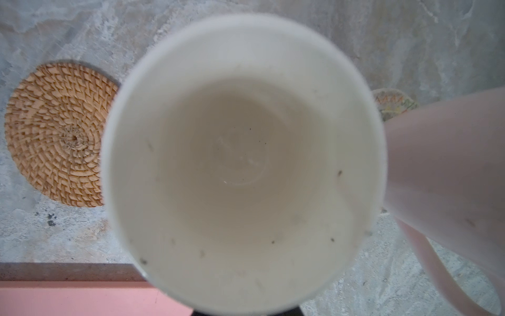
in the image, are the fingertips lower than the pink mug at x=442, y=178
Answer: yes
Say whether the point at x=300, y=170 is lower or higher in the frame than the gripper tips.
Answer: higher
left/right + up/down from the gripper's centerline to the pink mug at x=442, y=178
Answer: 8.6 cm to the right and 4.9 cm up
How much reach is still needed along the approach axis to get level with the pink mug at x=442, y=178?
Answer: 0.6 cm
